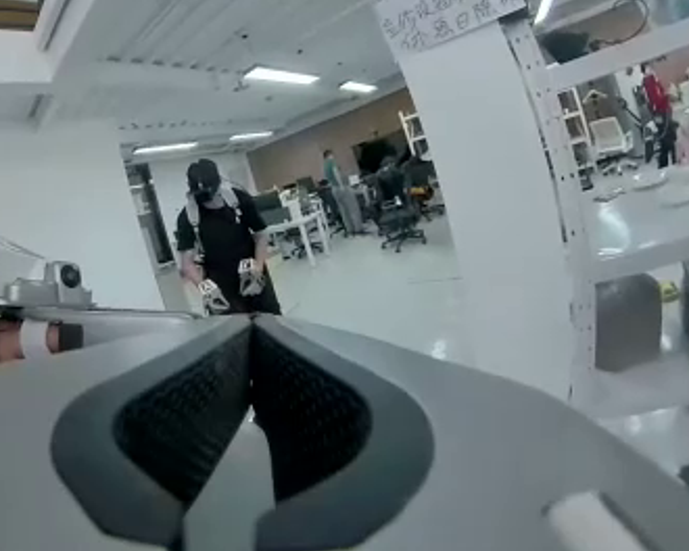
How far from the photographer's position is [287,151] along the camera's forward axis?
16.550ft

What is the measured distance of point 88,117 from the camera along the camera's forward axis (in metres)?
2.651

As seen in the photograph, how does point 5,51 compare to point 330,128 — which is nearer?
point 5,51

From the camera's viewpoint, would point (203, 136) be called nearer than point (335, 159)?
Yes

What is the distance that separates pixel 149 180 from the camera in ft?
12.955

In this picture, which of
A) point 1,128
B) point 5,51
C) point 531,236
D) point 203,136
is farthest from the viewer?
point 203,136

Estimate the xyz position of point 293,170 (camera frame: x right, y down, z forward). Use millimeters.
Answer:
(-840, -1783, 5165)

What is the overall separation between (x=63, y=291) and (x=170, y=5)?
2453 mm

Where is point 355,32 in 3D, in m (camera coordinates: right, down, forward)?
(0.283, -2.722, 2.952)

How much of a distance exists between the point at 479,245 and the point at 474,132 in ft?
0.759

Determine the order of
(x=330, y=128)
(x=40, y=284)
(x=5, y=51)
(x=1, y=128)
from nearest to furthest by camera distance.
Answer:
(x=40, y=284) → (x=5, y=51) → (x=1, y=128) → (x=330, y=128)

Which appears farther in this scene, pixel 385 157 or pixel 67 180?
pixel 385 157

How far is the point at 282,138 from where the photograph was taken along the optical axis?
497.6cm

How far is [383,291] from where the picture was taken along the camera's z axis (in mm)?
3587

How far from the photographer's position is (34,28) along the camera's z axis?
46.03 inches

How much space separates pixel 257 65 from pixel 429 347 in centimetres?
280.1

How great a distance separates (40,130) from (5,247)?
3942 mm

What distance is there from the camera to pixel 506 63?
0.503 m

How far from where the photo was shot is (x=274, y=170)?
5.231 m

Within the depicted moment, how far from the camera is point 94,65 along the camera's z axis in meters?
1.684

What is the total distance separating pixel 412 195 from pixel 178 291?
3826mm

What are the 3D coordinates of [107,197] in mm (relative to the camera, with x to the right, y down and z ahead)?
(-2802, -779, 2995)

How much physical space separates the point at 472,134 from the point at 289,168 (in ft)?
16.390
